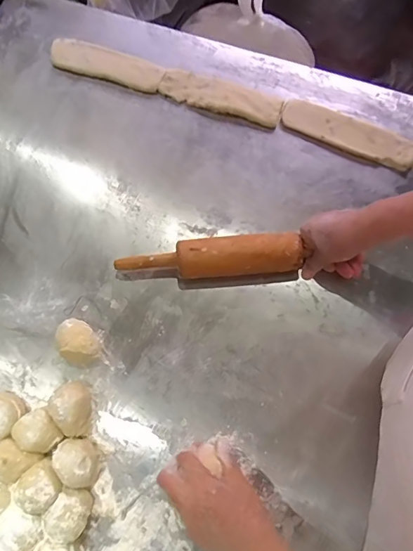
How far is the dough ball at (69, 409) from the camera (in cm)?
51.7
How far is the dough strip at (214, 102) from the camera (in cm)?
65.0
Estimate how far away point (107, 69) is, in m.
0.67
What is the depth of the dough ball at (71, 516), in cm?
49.2
